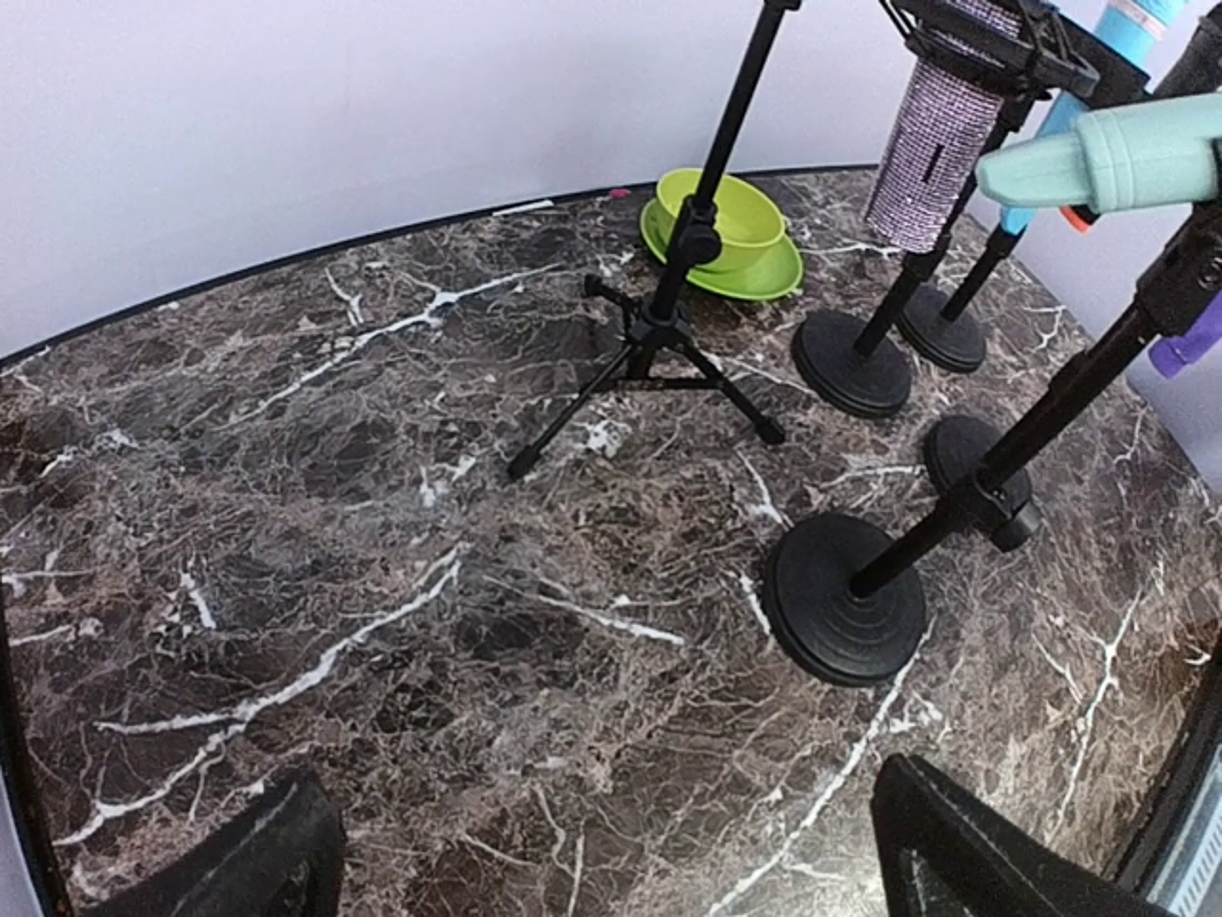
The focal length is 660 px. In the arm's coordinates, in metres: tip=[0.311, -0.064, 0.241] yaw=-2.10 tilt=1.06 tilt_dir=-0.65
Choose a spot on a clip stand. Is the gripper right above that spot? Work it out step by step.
Clip stand: at (842, 587)
Spot straight below the gripper: (509, 851)
Gap right in the image ≈ 0.192 m
Gap up in the image ≈ 0.146 m
Image right, in the arm's axes = (cos(yaw), sin(yaw)) = (cos(-2.10), sin(-2.10)) = (-0.505, -0.863)
Image up, in the arm's axes = (-sin(yaw), cos(yaw)) = (0.863, -0.505)
Move = gap right · image right + gap up · image up = 0.192 · (-0.505, -0.863) + 0.146 · (0.863, -0.505) = (0.029, -0.239) m
Goal = tip + move = (0.311, -0.064) + (0.029, -0.239) = (0.340, -0.303) m
Length of the move = √(0.029² + (-0.239)²) = 0.241 m
Lined up (within 0.02 m)? 0.241 ≥ 0.02, so no
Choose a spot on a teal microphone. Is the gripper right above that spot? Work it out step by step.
Teal microphone: at (1104, 157)
Spot straight below the gripper: (509, 851)
Gap right in the image ≈ 0.130 m
Gap up in the image ≈ 0.134 m
Image right, in the arm's axes = (cos(yaw), sin(yaw)) = (cos(-2.10), sin(-2.10)) = (-0.505, -0.863)
Image up, in the arm's axes = (-sin(yaw), cos(yaw)) = (0.863, -0.505)
Move = gap right · image right + gap up · image up = 0.130 · (-0.505, -0.863) + 0.134 · (0.863, -0.505) = (0.050, -0.180) m
Goal = tip + move = (0.311, -0.064) + (0.050, -0.180) = (0.361, -0.244) m
Length of the move = √(0.050² + (-0.180)²) = 0.187 m
Lined up (within 0.02 m)? 0.187 ≥ 0.02, so no
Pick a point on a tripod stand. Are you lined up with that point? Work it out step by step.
Tripod stand: at (655, 329)
Spot straight below the gripper: (509, 851)
Gap right in the image ≈ 0.066 m
Gap up in the image ≈ 0.276 m
Image right, in the arm's axes = (cos(yaw), sin(yaw)) = (cos(-2.10), sin(-2.10)) = (-0.505, -0.863)
Image up, in the arm's axes = (-sin(yaw), cos(yaw)) = (0.863, -0.505)
Move = gap right · image right + gap up · image up = 0.066 · (-0.505, -0.863) + 0.276 · (0.863, -0.505) = (0.205, -0.196) m
Goal = tip + move = (0.311, -0.064) + (0.205, -0.196) = (0.516, -0.260) m
Length of the move = √(0.205² + (-0.196)²) = 0.284 m
Lined up (within 0.02 m)? 0.284 ≥ 0.02, so no
